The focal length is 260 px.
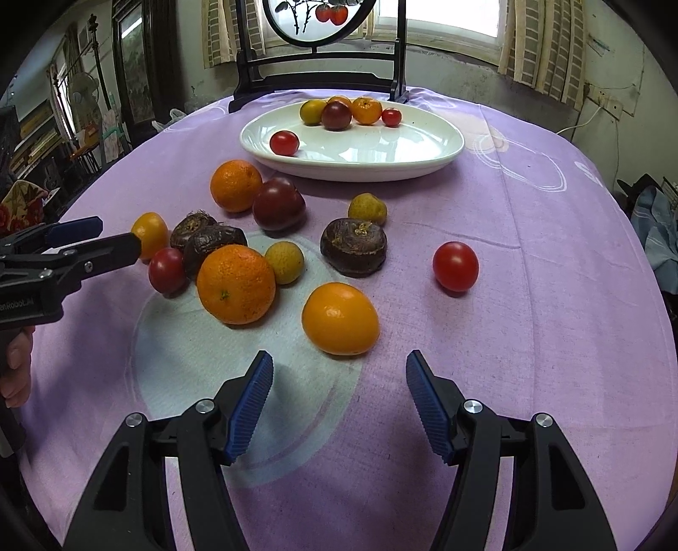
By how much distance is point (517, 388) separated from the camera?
0.113 meters

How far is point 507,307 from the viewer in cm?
14.5

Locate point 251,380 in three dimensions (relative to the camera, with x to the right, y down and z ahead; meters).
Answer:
(-0.034, 0.035, 0.092)

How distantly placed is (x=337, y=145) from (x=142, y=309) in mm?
257

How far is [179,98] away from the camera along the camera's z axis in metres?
1.024

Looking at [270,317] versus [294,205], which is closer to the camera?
[270,317]

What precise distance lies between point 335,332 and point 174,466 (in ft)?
0.373

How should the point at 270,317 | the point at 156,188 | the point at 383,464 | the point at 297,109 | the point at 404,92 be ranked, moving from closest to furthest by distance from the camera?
the point at 383,464, the point at 270,317, the point at 156,188, the point at 297,109, the point at 404,92

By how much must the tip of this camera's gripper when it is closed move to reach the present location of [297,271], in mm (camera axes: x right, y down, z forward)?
(-26, -47, 24)

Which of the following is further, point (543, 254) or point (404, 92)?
point (404, 92)

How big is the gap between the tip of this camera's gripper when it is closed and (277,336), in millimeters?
38

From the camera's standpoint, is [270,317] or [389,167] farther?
[389,167]

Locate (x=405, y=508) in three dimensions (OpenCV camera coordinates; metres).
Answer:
(0.029, 0.099, 0.084)

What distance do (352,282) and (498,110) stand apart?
1088mm

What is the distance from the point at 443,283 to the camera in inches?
5.83

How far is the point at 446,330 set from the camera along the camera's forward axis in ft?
0.455

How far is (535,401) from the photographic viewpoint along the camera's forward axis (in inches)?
4.17

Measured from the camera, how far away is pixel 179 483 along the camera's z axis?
0.281 ft

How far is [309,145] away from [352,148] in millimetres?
51

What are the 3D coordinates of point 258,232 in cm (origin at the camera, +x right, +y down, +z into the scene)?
(-6.3, -4.3, 19.1)

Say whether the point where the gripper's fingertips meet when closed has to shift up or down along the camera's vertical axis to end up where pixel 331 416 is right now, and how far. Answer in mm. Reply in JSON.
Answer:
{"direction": "down", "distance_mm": 24}

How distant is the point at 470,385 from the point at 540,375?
5.0cm

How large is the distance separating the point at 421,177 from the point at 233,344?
0.219 m

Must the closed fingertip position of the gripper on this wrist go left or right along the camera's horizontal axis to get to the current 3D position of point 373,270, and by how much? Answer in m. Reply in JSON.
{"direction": "right", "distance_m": 0.019}

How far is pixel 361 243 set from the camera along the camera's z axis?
0.152 meters

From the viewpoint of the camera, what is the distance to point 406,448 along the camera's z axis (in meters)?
0.102

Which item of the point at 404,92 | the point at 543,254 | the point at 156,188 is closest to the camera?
the point at 543,254
